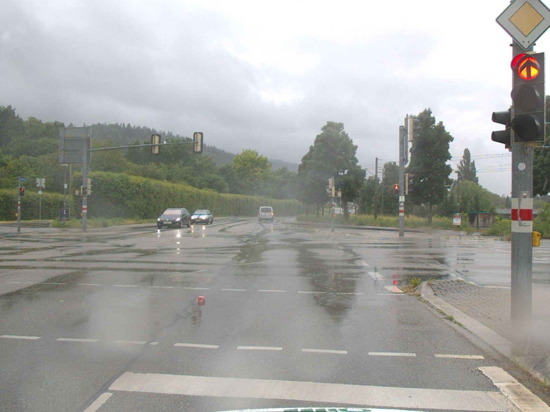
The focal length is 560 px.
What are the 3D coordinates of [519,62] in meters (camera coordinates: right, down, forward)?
(3.27, -1.84, 7.30)

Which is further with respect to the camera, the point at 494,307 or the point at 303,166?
the point at 303,166

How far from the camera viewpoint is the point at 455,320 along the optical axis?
291 inches

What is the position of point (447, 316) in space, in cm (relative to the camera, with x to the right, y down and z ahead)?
(243, 148, 773)

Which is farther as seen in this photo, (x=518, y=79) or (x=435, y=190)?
(x=435, y=190)

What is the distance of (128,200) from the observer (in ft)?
167

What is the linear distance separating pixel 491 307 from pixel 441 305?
0.72 m

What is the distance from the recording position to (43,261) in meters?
15.0

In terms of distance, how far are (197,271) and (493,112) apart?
25.2 feet

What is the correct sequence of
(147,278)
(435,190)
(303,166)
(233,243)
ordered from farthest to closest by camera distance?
(303,166)
(435,190)
(233,243)
(147,278)

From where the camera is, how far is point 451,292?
9563 mm

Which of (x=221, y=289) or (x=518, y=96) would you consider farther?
(x=221, y=289)

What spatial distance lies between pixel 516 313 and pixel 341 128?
48255mm

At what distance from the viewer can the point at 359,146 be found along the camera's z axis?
54.1 metres

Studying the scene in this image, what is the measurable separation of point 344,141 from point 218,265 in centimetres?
3942

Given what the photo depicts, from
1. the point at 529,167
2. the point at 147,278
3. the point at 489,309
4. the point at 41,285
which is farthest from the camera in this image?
the point at 529,167

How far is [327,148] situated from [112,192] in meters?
20.2

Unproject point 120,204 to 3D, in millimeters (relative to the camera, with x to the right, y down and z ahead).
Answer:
(-13756, -130, 50143)

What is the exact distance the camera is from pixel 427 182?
147 feet

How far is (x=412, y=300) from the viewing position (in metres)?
8.93

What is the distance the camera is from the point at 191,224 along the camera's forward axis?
149 ft

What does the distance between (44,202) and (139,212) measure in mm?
10350

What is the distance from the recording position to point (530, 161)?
3774 centimetres
